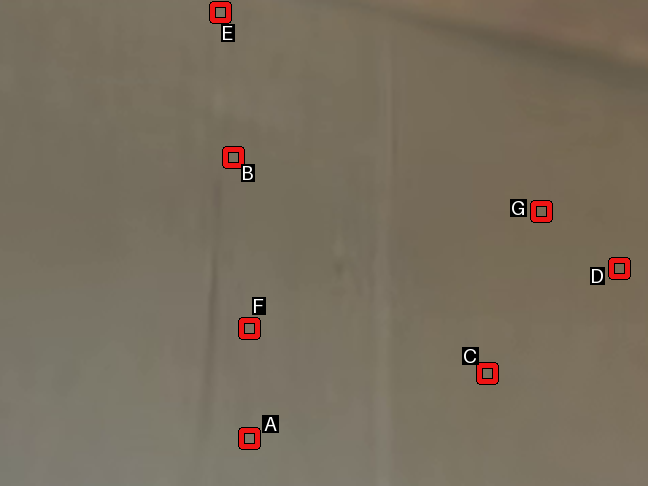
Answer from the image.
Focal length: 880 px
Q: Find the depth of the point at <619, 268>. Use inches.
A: 31.8 inches.
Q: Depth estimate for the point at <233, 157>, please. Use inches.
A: 26.7 inches.
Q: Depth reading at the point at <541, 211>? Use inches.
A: 30.9 inches.
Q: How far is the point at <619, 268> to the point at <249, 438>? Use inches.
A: 15.2 inches.
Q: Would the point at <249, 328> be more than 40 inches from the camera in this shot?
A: No.
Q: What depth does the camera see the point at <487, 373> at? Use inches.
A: 28.5 inches.
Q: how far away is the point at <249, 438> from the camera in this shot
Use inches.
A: 25.0 inches.
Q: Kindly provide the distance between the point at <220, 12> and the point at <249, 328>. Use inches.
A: 10.0 inches.
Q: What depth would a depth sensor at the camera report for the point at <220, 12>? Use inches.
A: 27.5 inches.
